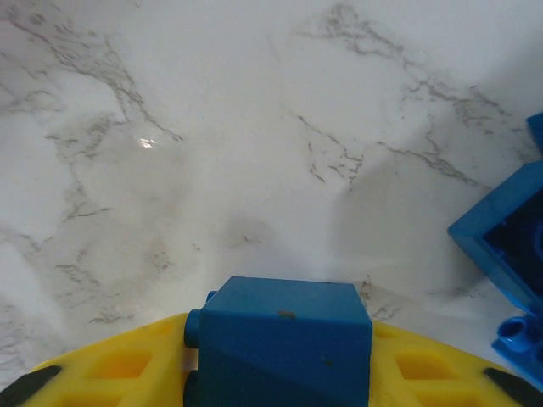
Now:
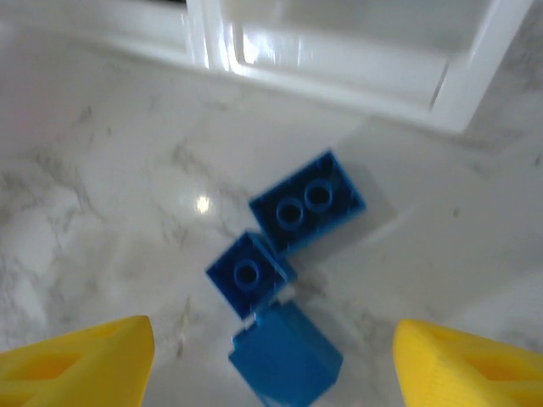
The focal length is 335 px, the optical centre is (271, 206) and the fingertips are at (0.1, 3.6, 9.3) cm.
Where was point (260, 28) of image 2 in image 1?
out of view
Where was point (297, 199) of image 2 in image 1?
out of view
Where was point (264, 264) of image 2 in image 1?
out of view
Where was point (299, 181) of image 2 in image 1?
out of view
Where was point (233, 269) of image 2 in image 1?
[534, 233]
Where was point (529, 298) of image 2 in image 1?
out of view
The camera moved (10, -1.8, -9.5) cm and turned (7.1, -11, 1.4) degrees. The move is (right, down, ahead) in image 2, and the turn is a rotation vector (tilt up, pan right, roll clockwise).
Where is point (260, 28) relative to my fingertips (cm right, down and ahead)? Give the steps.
In image 1: out of view, so can't triangulate
Estimated depth ≈ 14.5 cm
Right of the camera = (x − centre x) × depth / focal length = (260 − 271) × 14.5 / 335 = -0.5 cm
Down from the camera = (y − centre y) × depth / focal length = (28 − 206) × 14.5 / 335 = -7.7 cm
Offset = (right, down, depth) − fingertips = (-0.5, -7.7, 14.5) − (0.1, 3.6, 9.3) = (-0.6, -11.3, 5.2) cm
Between the fingers? no
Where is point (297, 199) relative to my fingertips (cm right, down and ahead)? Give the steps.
In image 1: out of view, so can't triangulate
Estimated depth ≈ 15.9 cm
Right of the camera = (x − centre x) × depth / focal length = (297 − 271) × 15.9 / 335 = 1.2 cm
Down from the camera = (y − centre y) × depth / focal length = (199 − 206) × 15.9 / 335 = -0.3 cm
Offset = (right, down, depth) − fingertips = (1.2, -0.3, 15.9) − (0.1, 3.6, 9.3) = (1.1, -3.9, 6.6) cm
Between the fingers? no
